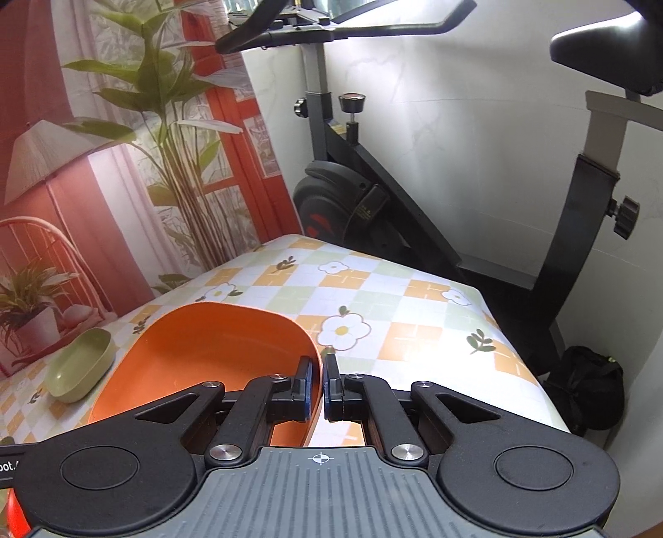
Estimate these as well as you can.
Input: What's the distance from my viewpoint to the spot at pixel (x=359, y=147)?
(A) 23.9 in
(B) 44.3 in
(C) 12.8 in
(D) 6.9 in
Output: A
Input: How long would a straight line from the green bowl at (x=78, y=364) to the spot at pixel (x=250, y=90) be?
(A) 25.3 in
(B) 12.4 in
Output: A
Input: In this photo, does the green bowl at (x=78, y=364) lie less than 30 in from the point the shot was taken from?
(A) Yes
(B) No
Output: A
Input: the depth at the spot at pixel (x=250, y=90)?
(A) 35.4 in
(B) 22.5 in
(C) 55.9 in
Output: B
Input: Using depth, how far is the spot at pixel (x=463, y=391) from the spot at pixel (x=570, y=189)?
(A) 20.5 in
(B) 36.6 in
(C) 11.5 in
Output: C
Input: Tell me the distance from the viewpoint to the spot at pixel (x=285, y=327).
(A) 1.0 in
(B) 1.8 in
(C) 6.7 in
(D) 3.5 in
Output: C
